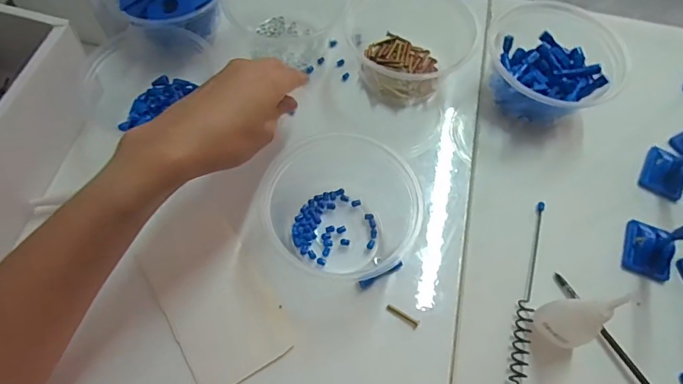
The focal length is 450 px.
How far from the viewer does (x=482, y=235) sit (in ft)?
1.25

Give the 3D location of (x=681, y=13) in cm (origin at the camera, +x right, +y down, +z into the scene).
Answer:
(116.8, -61.3, 167.4)

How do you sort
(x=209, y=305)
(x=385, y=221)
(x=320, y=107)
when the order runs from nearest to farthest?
1. (x=209, y=305)
2. (x=385, y=221)
3. (x=320, y=107)

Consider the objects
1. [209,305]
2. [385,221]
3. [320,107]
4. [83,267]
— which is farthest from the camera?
[320,107]

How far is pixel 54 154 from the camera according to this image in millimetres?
366

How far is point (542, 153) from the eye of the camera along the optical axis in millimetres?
422

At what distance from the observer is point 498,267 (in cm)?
36.9

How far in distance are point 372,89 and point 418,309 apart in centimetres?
20.8

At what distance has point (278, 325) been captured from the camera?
0.34 metres

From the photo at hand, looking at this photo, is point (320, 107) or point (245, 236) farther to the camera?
point (320, 107)

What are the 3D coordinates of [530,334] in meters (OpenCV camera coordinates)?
(0.139, 0.106, 0.343)

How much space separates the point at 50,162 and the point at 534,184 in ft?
1.35

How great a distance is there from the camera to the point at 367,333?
344mm

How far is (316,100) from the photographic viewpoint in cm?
42.8

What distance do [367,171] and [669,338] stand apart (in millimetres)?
261

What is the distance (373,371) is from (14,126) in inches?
12.62

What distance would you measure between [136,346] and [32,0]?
33.4cm

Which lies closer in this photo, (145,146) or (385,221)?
(145,146)

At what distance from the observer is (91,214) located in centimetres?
22.2

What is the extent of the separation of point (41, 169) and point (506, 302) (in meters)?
0.39

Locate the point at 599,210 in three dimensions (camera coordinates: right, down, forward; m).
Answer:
(0.217, 0.017, 0.400)

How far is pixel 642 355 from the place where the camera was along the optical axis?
34.8 cm

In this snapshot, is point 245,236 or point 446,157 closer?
point 245,236
